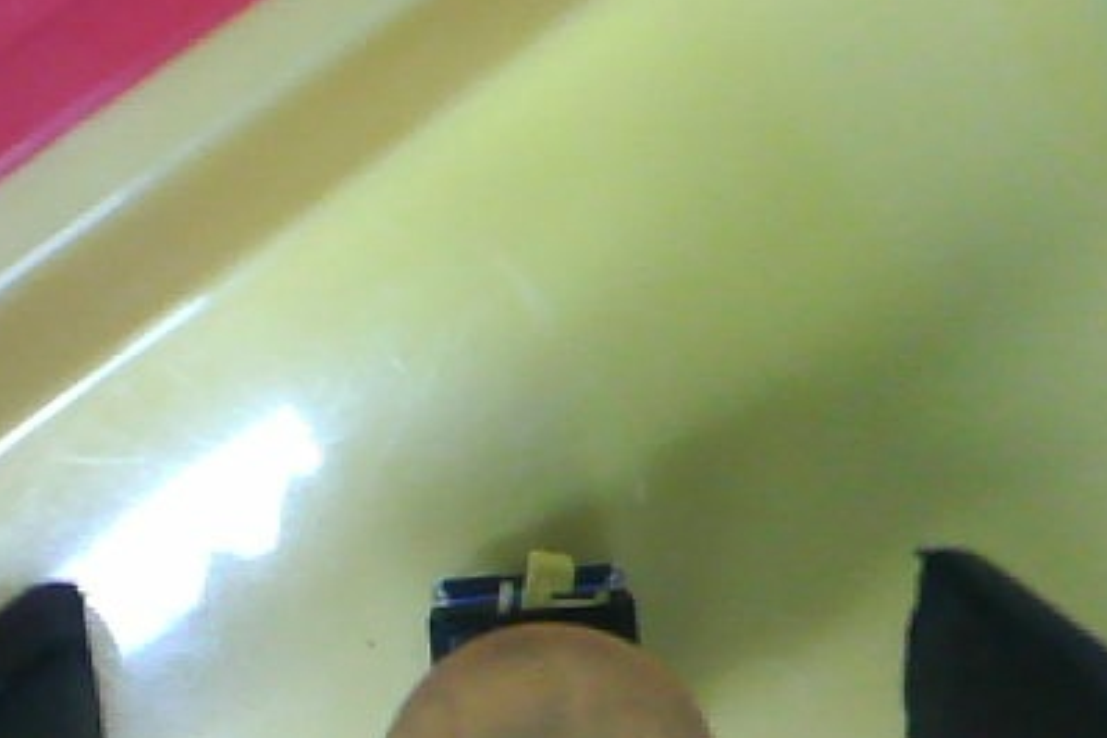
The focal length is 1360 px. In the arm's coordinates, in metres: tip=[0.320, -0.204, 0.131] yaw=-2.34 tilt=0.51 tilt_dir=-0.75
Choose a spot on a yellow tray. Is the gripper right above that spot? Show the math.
Yellow tray: pixel (836, 159)
Going straight down, the gripper lands at: (527, 637)
Gap right in the image: about 0.053 m
Gap up in the image: about 0.069 m
Image right, in the arm's axes = (cos(yaw), sin(yaw)) = (cos(-2.34), sin(-2.34)) = (-0.696, -0.718)
Image up, in the arm's axes = (-sin(yaw), cos(yaw)) = (0.718, -0.696)
Move = gap right * image right + gap up * image up = 0.053 * (-0.696, -0.718) + 0.069 * (0.718, -0.696) = (0.013, -0.086) m
Target = tip + move = (0.320, -0.204) + (0.013, -0.086) = (0.333, -0.290) m
Distance to move = sqrt(0.013^2 + (-0.086)^2) = 0.087 m
Lined up (within 0.02 m)? 0.087 >= 0.02, so no
